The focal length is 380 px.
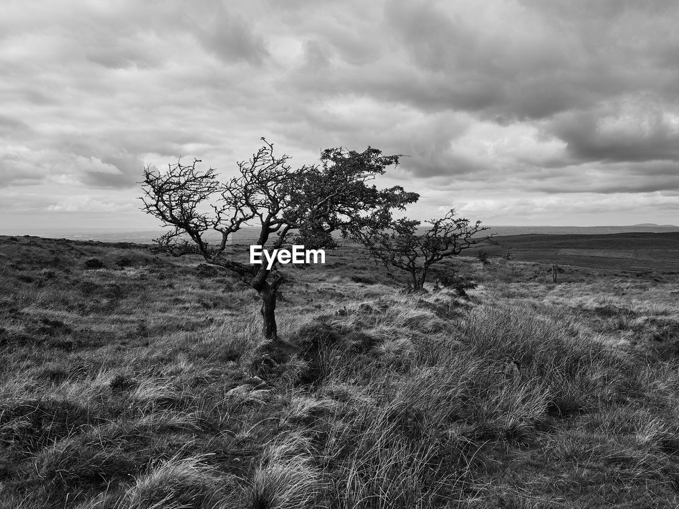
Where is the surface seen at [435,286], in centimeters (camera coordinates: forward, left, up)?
(2469, -621, -205)

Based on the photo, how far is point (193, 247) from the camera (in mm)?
10668

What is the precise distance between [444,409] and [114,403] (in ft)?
15.2

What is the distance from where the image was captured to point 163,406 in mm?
5589

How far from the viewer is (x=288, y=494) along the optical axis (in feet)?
11.9

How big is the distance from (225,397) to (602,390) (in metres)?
6.32

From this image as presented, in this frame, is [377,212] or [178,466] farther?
[377,212]

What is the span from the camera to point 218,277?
96.9ft

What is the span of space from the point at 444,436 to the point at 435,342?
3.48 m

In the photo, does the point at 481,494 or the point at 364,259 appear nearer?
the point at 481,494

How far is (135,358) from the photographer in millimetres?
8330

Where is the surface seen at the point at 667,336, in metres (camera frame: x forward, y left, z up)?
(12.77, -11.08, -2.76)

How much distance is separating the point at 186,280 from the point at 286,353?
21.5 m

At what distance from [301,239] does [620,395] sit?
6914mm

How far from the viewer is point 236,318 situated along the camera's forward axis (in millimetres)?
16472

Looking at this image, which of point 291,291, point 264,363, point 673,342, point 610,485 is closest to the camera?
point 610,485

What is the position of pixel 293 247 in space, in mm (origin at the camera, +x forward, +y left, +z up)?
(9240, 1101, 156)

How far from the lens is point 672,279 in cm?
4387

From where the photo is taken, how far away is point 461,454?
4.69 meters

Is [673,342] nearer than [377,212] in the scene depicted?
No

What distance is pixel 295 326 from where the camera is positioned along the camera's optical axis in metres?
10.0

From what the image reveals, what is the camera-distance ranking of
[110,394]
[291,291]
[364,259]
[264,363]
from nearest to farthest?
1. [110,394]
2. [264,363]
3. [291,291]
4. [364,259]

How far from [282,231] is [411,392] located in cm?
532
